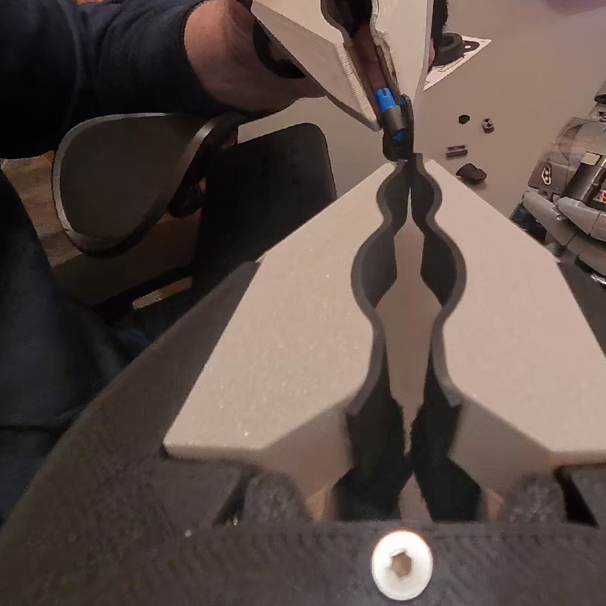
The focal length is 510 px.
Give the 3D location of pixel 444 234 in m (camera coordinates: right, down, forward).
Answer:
(0.029, -0.014, 0.097)

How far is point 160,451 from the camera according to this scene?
0.239 feet

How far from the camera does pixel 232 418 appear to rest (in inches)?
2.92

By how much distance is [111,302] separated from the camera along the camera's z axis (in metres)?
0.543

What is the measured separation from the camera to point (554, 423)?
65 mm

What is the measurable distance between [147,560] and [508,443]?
42 mm

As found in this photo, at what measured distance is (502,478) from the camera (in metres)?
0.071

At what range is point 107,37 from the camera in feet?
1.228

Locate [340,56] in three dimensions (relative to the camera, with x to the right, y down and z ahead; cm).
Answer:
(1.1, -7.0, 13.5)

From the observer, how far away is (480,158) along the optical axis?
13.48 inches

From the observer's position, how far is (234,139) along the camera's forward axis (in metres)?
0.484

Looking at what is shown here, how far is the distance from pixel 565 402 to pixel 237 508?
4.3 cm

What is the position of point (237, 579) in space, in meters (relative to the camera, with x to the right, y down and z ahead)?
(-0.005, 0.025, 0.056)

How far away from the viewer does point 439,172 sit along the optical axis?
0.115 metres
